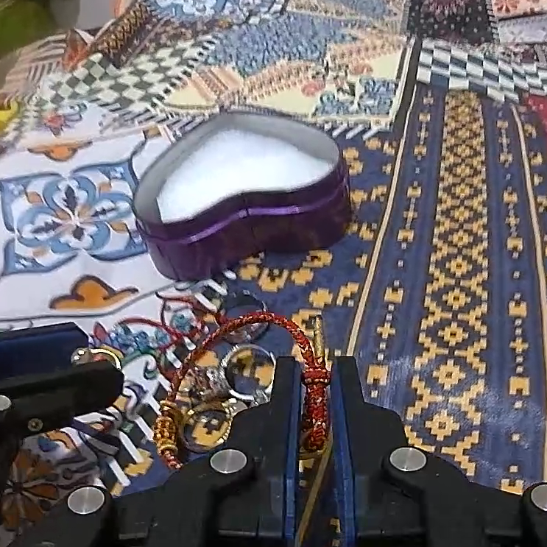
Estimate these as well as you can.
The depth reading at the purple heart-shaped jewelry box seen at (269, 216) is 19.6 cm.
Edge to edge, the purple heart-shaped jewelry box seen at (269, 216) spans 9.7 cm.
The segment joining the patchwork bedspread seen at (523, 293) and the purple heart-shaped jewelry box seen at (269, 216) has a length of 11.1 cm.
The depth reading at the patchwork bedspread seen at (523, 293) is 16.8 cm.
